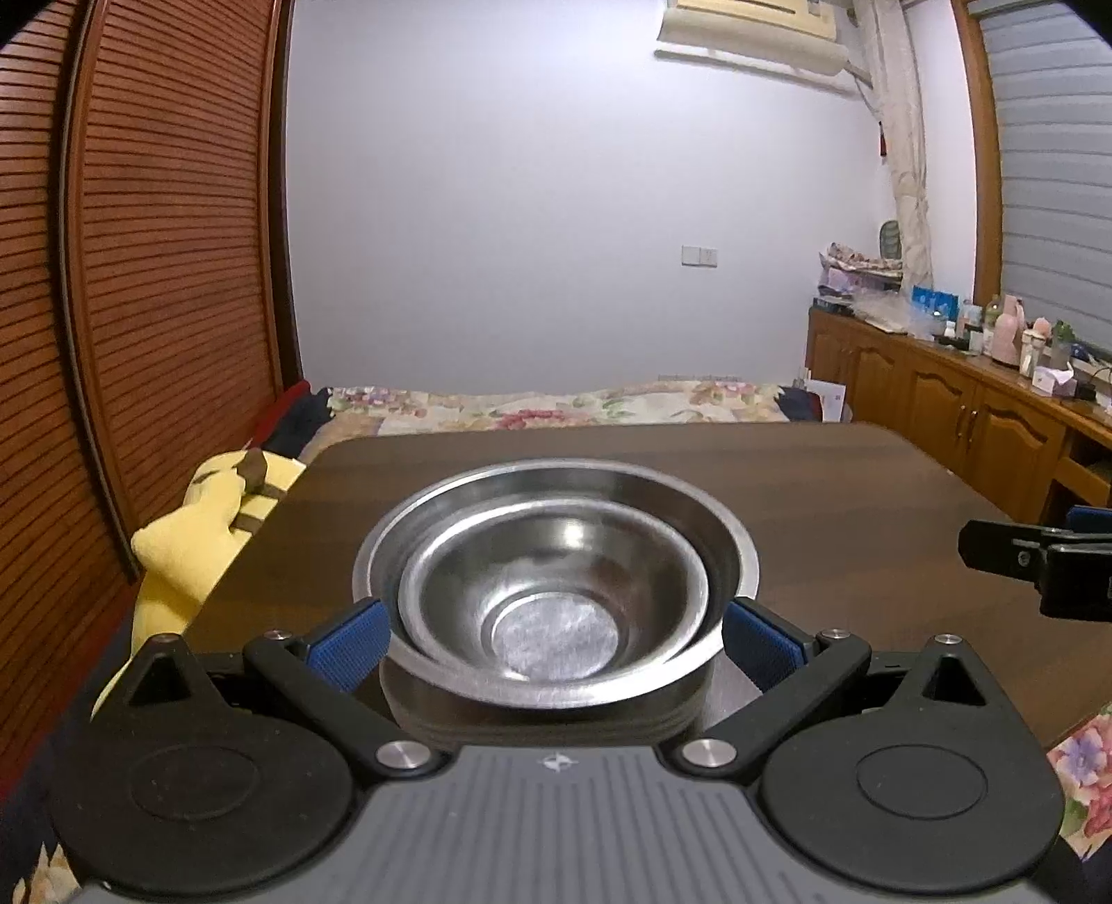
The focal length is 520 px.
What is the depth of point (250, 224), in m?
1.014
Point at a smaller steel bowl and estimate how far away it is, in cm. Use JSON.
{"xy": [542, 588], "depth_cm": 26.2}
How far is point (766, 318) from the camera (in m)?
2.282
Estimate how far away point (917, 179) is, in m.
1.582
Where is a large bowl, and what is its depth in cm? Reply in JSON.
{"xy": [700, 519], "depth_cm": 24.5}
